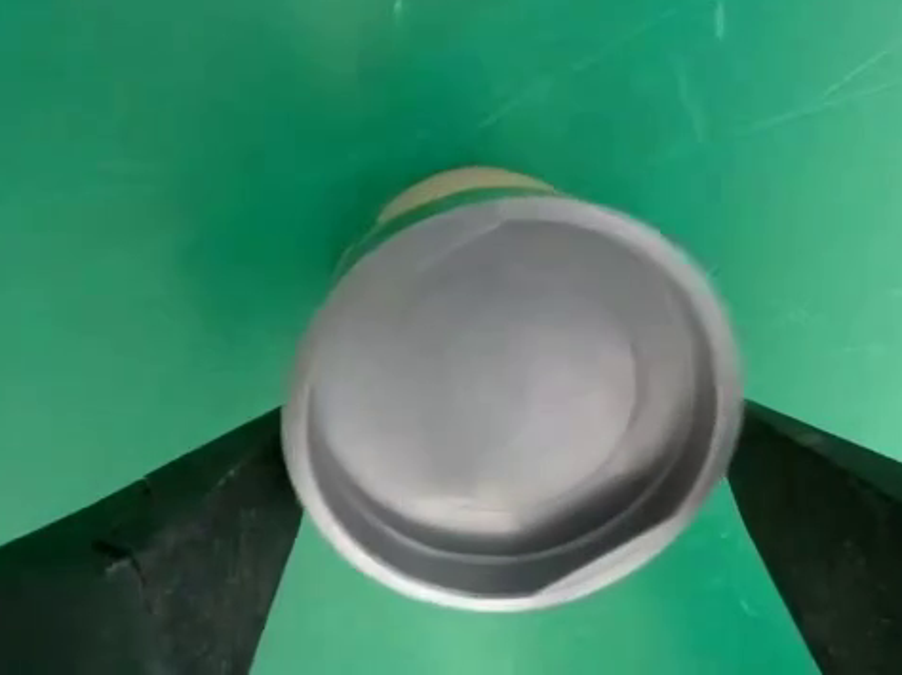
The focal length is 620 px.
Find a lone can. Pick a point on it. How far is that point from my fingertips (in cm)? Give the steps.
Where the fingertips would meet: pixel (528, 441), depth ≈ 10.9 cm
Lone can: pixel (514, 398), depth ≈ 9.8 cm
Ahead = object depth - fingertip depth = 9.8 - 10.9 = -1.1 cm
Right of the fingertips ≈ -0.3 cm
Down from the fingertips ≈ -0.9 cm
Distance = √(ahead² + right² + down²) = √((-1.1)² + (-0.3)² + (-0.9)²) = 1.5 cm
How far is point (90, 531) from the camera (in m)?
0.063
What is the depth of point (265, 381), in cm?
15.1
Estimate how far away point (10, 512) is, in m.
0.157
